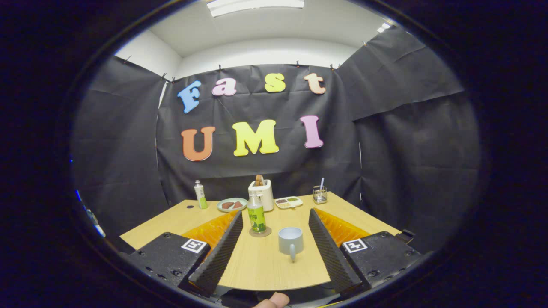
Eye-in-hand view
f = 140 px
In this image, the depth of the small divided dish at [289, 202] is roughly 80.0 cm.
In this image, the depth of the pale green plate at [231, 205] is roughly 78.7 cm.
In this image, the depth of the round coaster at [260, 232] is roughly 47.1 cm.
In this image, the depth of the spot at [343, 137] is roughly 108.4 cm.
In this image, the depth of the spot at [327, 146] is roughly 108.8 cm.
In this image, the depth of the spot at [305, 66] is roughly 111.5 cm.
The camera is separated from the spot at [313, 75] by 110.2 cm.
